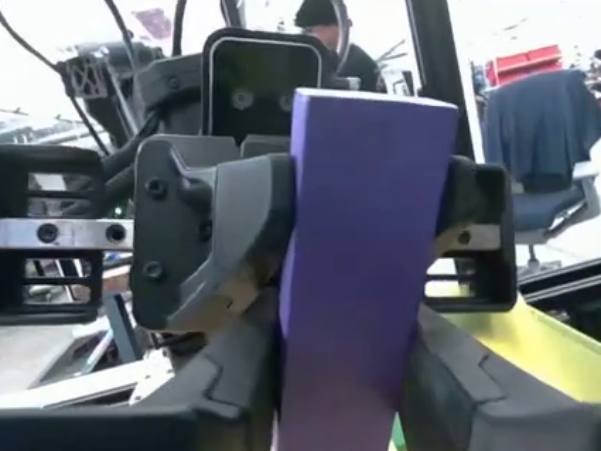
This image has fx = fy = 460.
How far is the point at (88, 170) from where the picture was taken?
A. 6.8 cm
B. 23.4 cm
C. 15.5 cm
D. 10.2 cm
C. 15.5 cm

How far is the point at (570, 313) from where the picture was taken?
A. 31.3 cm
B. 55.8 cm
B. 55.8 cm

How far is the purple block at (359, 265) from where the picture was taken?
A. 7.9 cm
B. 3.0 cm
C. 12.7 cm
D. 4.9 cm
A. 7.9 cm

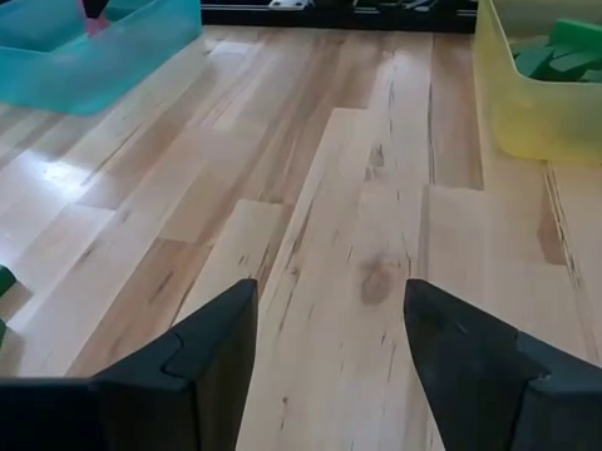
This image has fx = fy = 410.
How far is the table at (359, 188) from where the picture was taken?
A. 6.4 cm
B. 2.9 cm
C. 14.0 cm
D. 30.8 cm
D. 30.8 cm

How far is the point at (585, 391) from where the picture was taken?
A. 7.5 cm
B. 5.2 cm
C. 3.6 cm
B. 5.2 cm

How far is the point at (330, 181) from where the picture was taken?
A. 31.6 cm
B. 9.6 cm
C. 17.4 cm
A. 31.6 cm

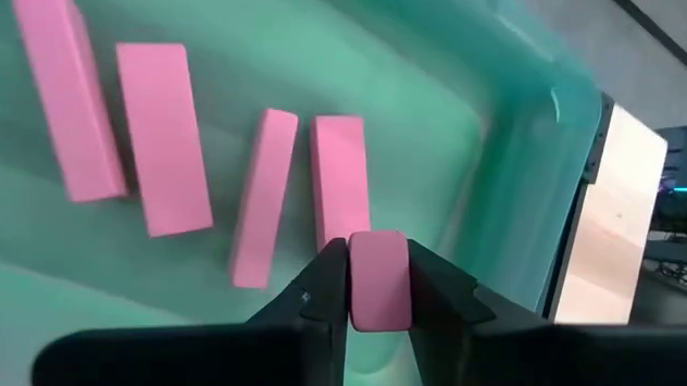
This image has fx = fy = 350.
How far is the pink block at (377, 282) from where the picture was taken?
A. 15.2 cm
B. 5.3 cm
C. 3.1 cm
D. 8.9 cm
D. 8.9 cm

How far is the point at (414, 274) from where the picture was taken?
A. 8.7 cm
B. 4.8 cm
C. 2.7 cm
D. 1.5 cm
A. 8.7 cm

How far is the point at (471, 323) from where the picture was taken?
A. 13.2 cm
B. 2.7 cm
C. 6.0 cm
C. 6.0 cm

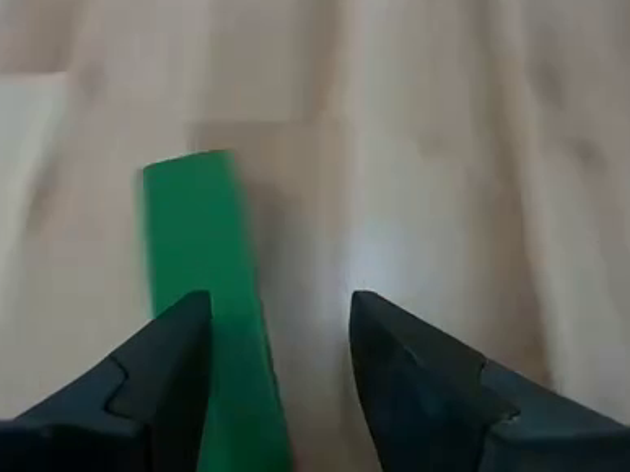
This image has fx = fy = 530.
How far is the single green block at (204, 277) from where the picture was taken?
A. 7.0 cm
B. 11.4 cm
B. 11.4 cm

How far is the point at (262, 189) from where the picture was taken?
A. 6.7 cm
B. 13.9 cm
B. 13.9 cm

How far is the point at (194, 310) from where the picture was taken?
A. 6.2 cm
B. 9.2 cm
B. 9.2 cm

